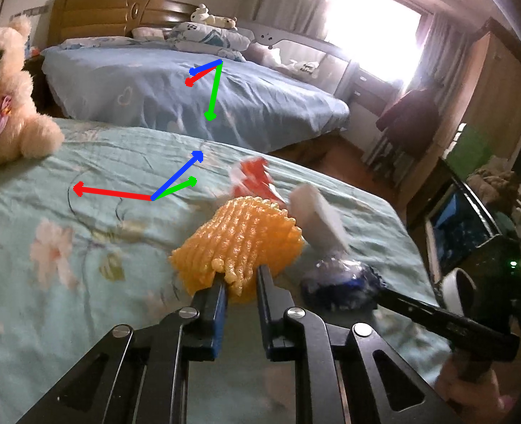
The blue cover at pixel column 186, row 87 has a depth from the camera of 372 millimetres.
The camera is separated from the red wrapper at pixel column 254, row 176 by 221 millimetres.
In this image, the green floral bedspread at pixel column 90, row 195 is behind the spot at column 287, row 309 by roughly 94 millimetres.
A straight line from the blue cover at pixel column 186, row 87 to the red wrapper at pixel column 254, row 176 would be 294 millimetres long.
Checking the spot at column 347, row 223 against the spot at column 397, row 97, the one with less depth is the spot at column 347, row 223.
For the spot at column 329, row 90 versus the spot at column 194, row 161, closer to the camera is the spot at column 194, row 161.
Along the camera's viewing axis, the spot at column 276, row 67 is 1785 millimetres out.
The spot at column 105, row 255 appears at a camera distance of 141 millimetres.
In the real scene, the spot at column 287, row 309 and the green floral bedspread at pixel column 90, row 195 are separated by 209 millimetres, point to point.
